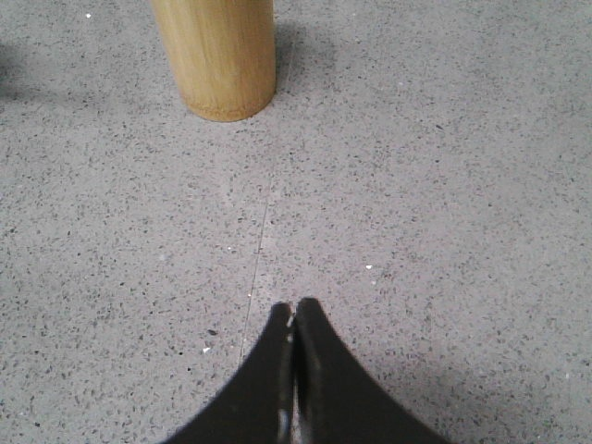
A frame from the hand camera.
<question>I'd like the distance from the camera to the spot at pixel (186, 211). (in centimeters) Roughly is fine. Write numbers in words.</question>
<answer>thirty-one centimetres</answer>
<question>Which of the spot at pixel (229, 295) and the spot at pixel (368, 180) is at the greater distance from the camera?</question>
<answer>the spot at pixel (368, 180)</answer>
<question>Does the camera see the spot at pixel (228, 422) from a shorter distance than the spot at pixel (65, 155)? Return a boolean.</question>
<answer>true</answer>
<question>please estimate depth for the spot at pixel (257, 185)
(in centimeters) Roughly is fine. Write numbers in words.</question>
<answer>thirty-two centimetres</answer>
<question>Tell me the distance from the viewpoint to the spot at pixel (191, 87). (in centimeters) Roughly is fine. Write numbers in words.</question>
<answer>thirty-three centimetres</answer>
